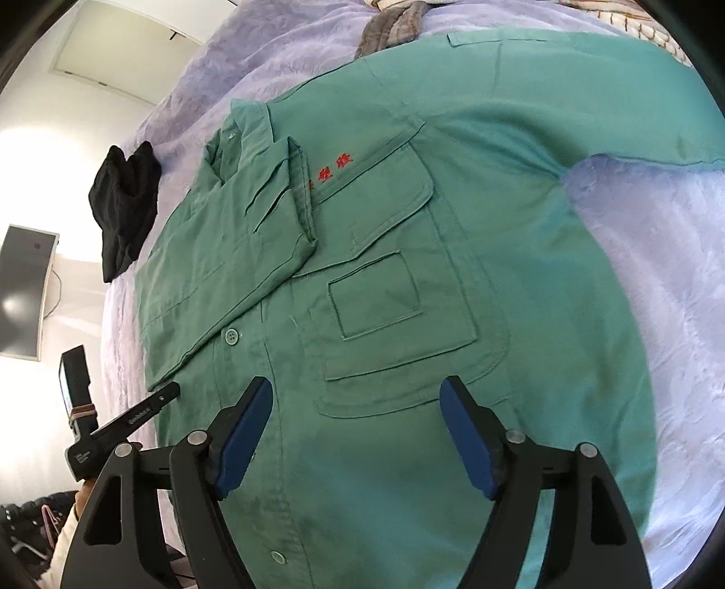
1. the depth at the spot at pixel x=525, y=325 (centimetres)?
Around 12 cm.
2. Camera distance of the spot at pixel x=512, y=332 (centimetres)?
12 cm or so.
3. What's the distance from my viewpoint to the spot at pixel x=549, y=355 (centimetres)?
That's 11 cm.
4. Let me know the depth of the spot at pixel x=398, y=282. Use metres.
The camera is 0.16 m from the spot at pixel x=398, y=282.
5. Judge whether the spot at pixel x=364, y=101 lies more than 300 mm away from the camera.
no
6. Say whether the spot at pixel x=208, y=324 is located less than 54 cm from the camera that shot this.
yes
